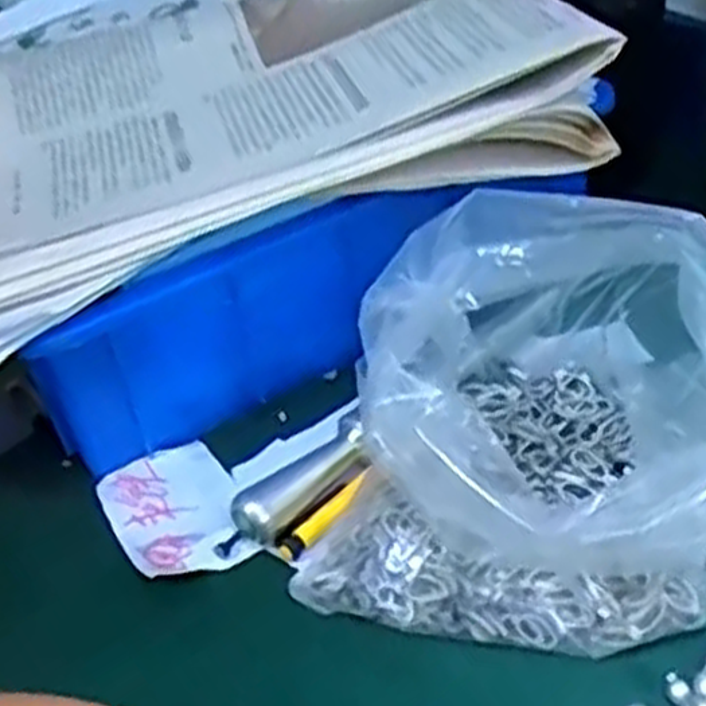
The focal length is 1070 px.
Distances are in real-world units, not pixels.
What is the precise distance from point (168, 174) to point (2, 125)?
0.108 m

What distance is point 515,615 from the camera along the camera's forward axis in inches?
14.38

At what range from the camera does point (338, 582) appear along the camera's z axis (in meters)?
0.384

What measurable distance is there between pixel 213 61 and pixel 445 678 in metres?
0.303

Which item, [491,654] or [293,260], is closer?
[491,654]

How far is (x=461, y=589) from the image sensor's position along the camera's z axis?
0.371 meters

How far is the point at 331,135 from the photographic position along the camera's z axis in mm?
431

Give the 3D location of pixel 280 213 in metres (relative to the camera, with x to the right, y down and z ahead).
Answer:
(-0.029, -0.055, 0.431)

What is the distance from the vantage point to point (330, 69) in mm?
468

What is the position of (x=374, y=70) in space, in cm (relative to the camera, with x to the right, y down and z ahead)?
(0.9, -11.5, 45.1)

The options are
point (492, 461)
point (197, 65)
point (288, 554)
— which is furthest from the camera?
point (197, 65)

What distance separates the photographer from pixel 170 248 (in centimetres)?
42.1

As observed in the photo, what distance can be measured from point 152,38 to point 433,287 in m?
0.213

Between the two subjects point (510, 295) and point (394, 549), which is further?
point (510, 295)

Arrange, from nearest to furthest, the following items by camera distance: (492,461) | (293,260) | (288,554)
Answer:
(492,461)
(288,554)
(293,260)

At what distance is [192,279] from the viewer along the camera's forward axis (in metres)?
0.424

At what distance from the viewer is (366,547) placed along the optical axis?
388 mm

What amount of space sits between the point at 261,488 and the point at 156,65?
220 mm

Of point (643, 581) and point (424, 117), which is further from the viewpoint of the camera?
point (424, 117)

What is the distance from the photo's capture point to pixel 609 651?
35.3cm

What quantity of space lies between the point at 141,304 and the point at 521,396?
151 millimetres

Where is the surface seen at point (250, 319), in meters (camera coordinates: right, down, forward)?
(-0.044, -0.014, 0.464)

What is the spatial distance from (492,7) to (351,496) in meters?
0.214
